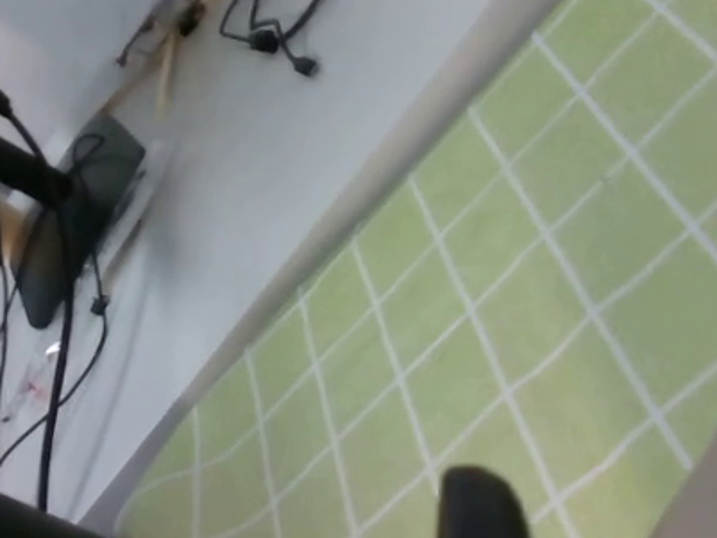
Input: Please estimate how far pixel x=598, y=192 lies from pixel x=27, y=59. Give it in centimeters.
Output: 80.4 centimetres
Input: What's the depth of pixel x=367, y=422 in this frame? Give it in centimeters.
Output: 40.9 centimetres
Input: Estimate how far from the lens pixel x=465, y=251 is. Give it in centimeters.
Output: 41.0 centimetres
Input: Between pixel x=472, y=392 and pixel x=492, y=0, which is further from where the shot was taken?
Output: pixel x=492, y=0
